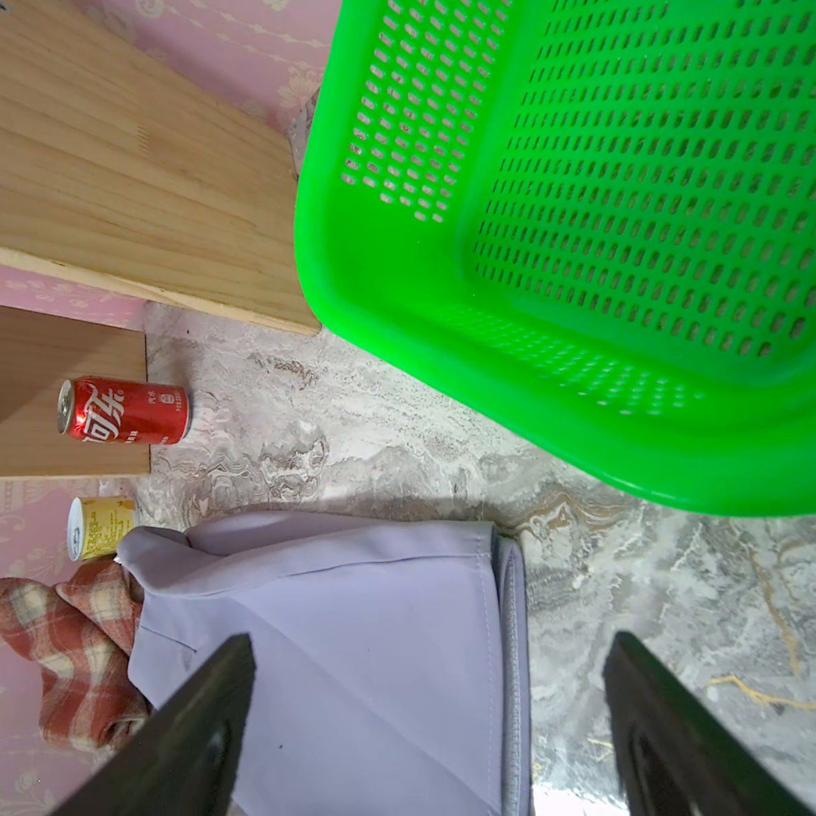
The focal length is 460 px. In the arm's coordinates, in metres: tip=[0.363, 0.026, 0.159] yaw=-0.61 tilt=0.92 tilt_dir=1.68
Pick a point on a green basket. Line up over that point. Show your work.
Green basket: pixel (704, 233)
Going straight down, the gripper lands at: (641, 570)
Gap right in the image ≈ 0.040 m
Gap up in the image ≈ 0.134 m
Image right, in the arm's axes = (cos(yaw), sin(yaw)) = (cos(-0.61), sin(-0.61)) = (0.820, -0.573)
Image up, in the arm's axes = (-sin(yaw), cos(yaw)) = (0.573, 0.820)
Move = gap right × image right + gap up × image up = 0.040 × (0.820, -0.573) + 0.134 × (0.573, 0.820) = (0.110, 0.087) m
New position = tip + move = (0.363, 0.026) + (0.110, 0.087) = (0.473, 0.113) m
Length of the move = √(0.110² + 0.087²) = 0.140 m
Lined up before moving (within 0.02 m)? 0.140 ≥ 0.02, so no
